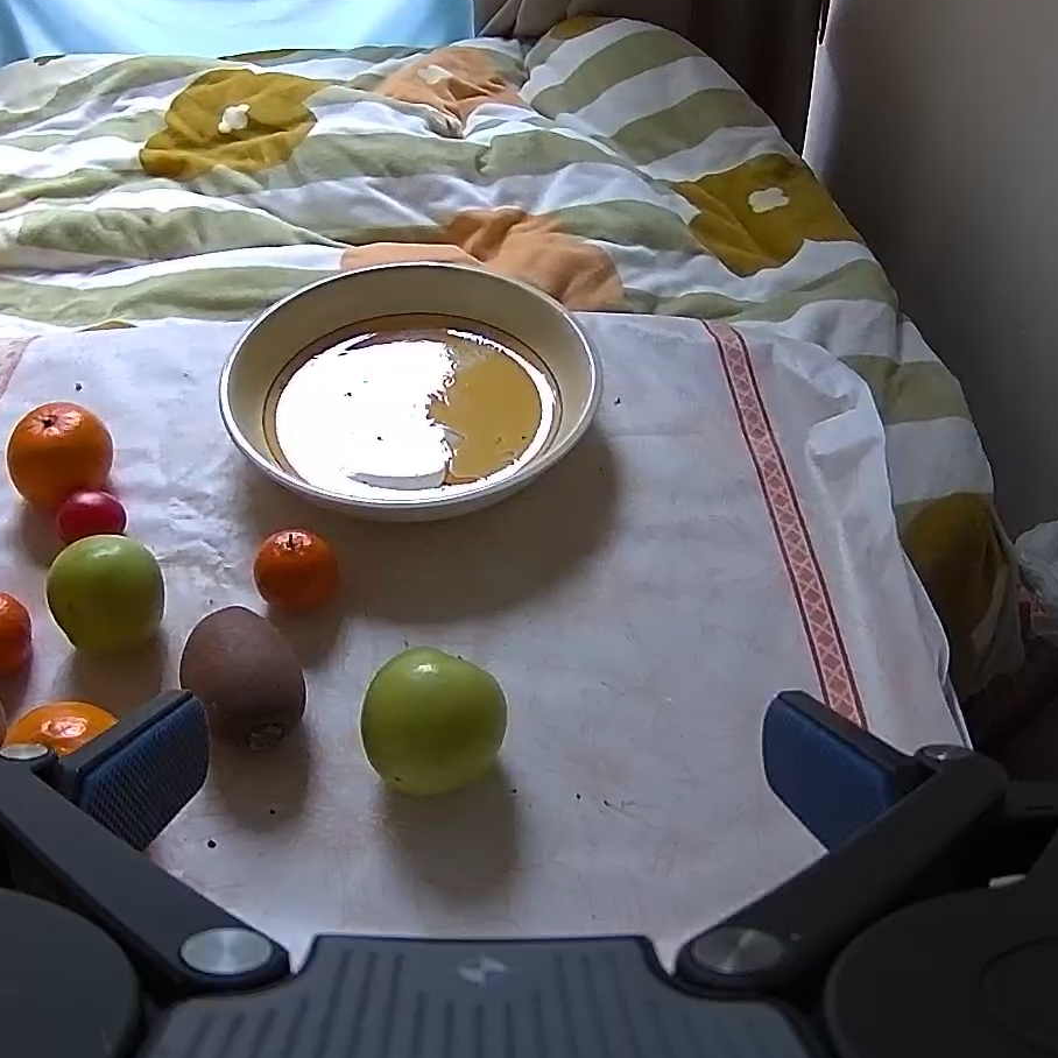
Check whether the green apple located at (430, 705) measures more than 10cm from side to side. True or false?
False.

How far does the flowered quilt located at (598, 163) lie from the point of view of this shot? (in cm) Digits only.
94.2

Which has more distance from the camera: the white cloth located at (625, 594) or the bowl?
bowl

